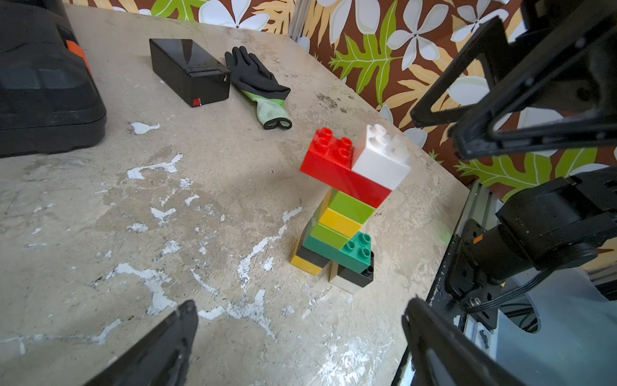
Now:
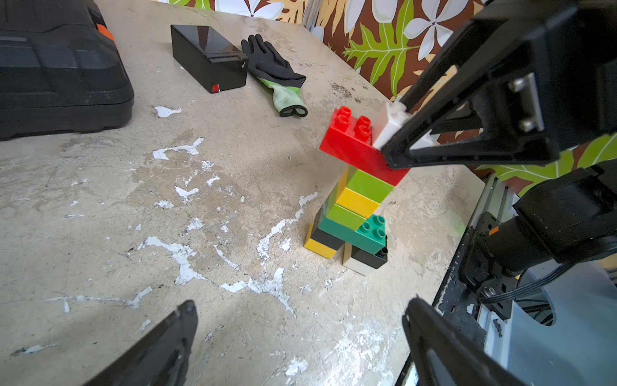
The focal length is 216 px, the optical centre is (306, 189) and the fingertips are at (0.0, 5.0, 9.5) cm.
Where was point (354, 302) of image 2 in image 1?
[339, 322]
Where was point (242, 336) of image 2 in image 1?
[219, 368]
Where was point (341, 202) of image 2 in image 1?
[324, 222]
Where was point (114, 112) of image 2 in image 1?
[85, 131]
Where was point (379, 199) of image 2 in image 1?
[362, 220]
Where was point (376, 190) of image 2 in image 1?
[358, 212]
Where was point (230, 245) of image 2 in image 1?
[209, 268]
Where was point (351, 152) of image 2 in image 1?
[331, 175]
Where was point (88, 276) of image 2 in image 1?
[48, 312]
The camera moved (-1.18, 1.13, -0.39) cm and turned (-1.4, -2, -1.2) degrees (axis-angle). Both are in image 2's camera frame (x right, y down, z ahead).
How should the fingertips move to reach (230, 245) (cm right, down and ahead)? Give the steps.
Match in image 1: (209, 268)
Lens distortion: small, but non-square pixels can throw off triangulation
Estimated depth ≈ 21.2 cm
Right of the camera ≈ -7.4 cm
Down from the camera ≈ 5.1 cm
Offset = (right, down, depth) - fingertips = (-7.4, 5.1, 21.2) - (0.0, 5.0, 9.5) = (-7.4, 0.1, 11.7) cm
Between the fingers? no
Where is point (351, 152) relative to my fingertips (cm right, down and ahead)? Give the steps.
Match in image 1: (331, 175)
Lens distortion: small, but non-square pixels can throw off triangulation
Estimated depth ≈ 15.2 cm
Right of the camera ≈ 3.2 cm
Down from the camera ≈ -2.4 cm
Offset = (right, down, depth) - fingertips = (3.2, -2.4, 15.2) - (0.0, 5.0, 9.5) = (3.2, -7.4, 5.7) cm
Between the fingers? no
